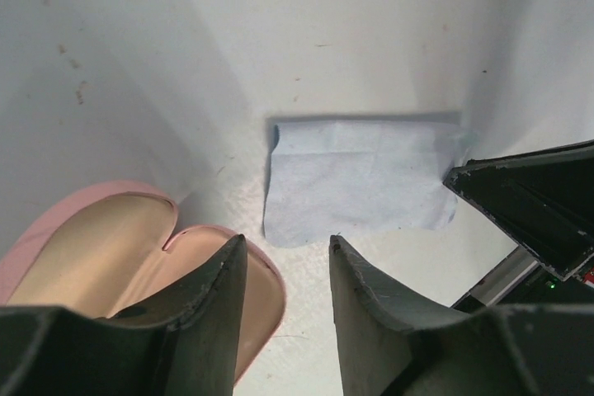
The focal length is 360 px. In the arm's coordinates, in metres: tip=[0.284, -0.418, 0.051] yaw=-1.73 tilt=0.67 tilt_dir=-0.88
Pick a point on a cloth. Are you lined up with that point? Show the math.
Cloth: at (358, 171)
Spot straight below the gripper: (254, 209)
Gap right in the picture ≈ 0.063 m
Gap up in the picture ≈ 0.011 m
Picture right, in the arm's axes = (cos(yaw), sin(yaw)) = (cos(-1.73), sin(-1.73)) = (-0.159, -0.987)
Picture up, in the arm's axes = (-sin(yaw), cos(yaw)) = (0.987, -0.159)
Move = gap right × picture right + gap up × picture up = 0.063 × (-0.159, -0.987) + 0.011 × (0.987, -0.159) = (0.001, -0.064) m
New position = tip + move = (0.284, -0.418) + (0.001, -0.064) = (0.285, -0.482) m
Distance to move = √(0.001² + (-0.064)²) = 0.064 m
Lined up (within 0.02 m)? 0.064 ≥ 0.02, so no
